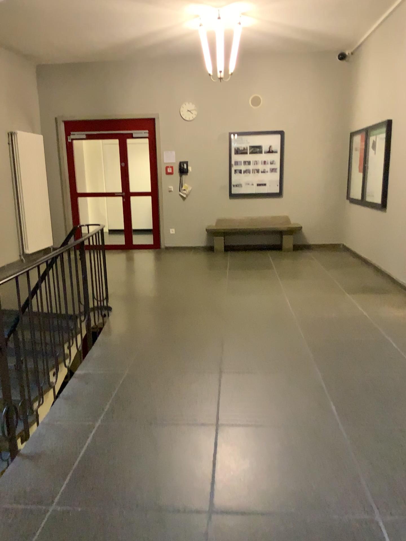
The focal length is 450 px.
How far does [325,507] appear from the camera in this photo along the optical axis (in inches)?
75.2

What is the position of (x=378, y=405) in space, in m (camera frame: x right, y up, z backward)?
(1.07, -0.86, -2.73)

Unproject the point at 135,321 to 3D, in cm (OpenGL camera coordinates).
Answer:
(-65, -55, -438)

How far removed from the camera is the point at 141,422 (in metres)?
2.60

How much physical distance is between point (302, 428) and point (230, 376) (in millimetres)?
768

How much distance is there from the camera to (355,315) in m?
4.45

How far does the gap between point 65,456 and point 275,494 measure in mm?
1072

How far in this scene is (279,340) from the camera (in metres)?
3.84

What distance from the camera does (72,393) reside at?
9.80 ft

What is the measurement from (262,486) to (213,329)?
2109 millimetres

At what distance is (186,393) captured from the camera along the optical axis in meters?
2.94

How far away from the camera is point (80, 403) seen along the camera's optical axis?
285 centimetres

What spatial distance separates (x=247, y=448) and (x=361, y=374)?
1.22m

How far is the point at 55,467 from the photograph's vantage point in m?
2.21

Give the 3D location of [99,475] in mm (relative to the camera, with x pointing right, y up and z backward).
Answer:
(-492, -1011, -2146)

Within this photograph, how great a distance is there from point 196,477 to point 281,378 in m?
1.18

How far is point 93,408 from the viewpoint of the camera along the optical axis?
279 cm
